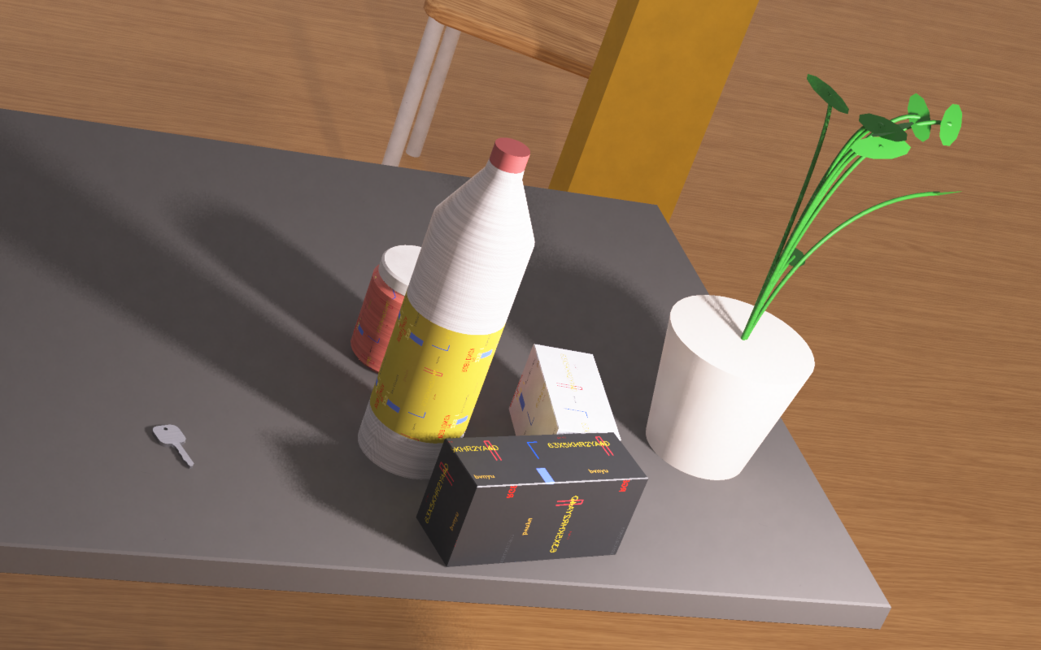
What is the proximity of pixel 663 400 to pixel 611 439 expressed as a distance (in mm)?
155

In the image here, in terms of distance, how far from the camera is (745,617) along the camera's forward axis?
187.3cm

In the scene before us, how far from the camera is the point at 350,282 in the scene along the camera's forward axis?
6.854ft

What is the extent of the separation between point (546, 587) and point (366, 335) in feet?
1.030

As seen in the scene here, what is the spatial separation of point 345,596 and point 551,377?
1012mm

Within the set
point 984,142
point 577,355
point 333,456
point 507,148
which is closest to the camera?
point 507,148

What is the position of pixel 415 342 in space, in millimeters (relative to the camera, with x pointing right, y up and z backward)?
(-87, -15, -1785)

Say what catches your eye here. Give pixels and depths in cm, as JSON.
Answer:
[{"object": "box", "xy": [530, 498], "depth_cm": 175.3}, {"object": "key", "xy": [172, 440], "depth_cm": 177.9}]

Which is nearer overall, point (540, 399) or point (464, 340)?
point (464, 340)

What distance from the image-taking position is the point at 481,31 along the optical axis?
3403 millimetres

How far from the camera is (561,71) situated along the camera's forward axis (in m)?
4.501

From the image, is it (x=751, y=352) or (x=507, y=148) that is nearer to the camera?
(x=507, y=148)

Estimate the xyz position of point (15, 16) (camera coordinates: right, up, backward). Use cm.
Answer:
(-92.9, 56.8, -392.9)

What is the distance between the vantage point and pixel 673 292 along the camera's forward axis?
228.1 cm

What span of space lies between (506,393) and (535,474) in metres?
0.261

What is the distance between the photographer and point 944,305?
414.0 cm

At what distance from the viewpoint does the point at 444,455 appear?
5.774 ft

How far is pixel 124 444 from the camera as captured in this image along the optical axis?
5.774 feet
